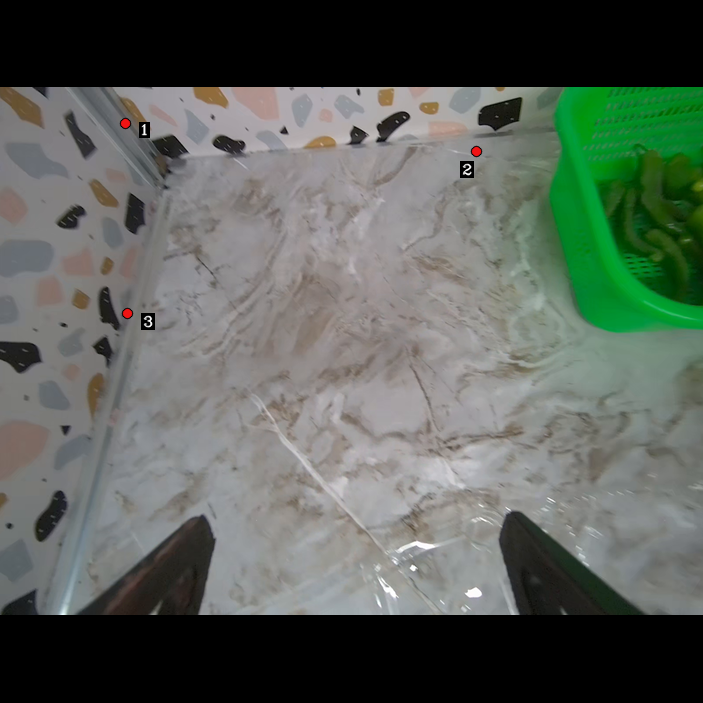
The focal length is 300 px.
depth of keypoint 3 Around 43.0 cm
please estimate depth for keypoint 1 Around 42.3 cm
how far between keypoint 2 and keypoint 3 Around 53.2 cm
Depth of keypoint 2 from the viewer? Around 40.9 cm
